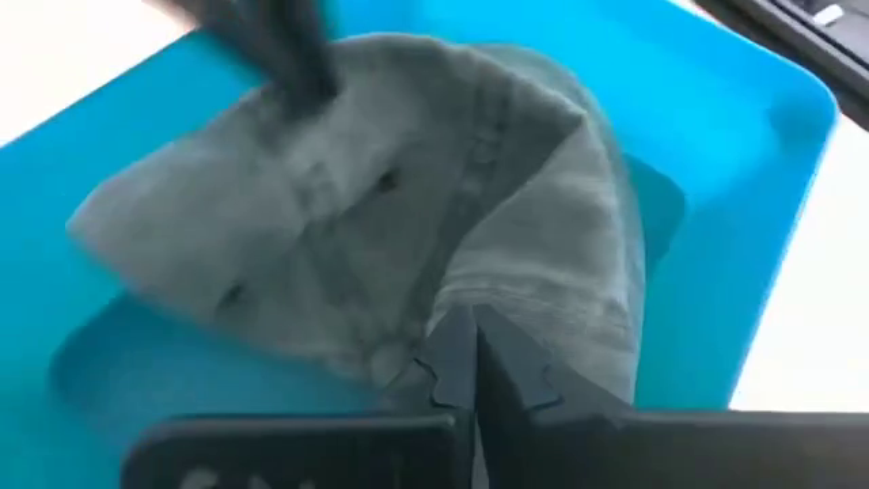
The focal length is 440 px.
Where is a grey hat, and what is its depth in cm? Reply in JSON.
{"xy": [406, 204], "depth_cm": 16.6}
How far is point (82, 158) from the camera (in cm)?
13.2
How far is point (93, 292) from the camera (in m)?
0.156
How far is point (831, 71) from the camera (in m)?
0.253
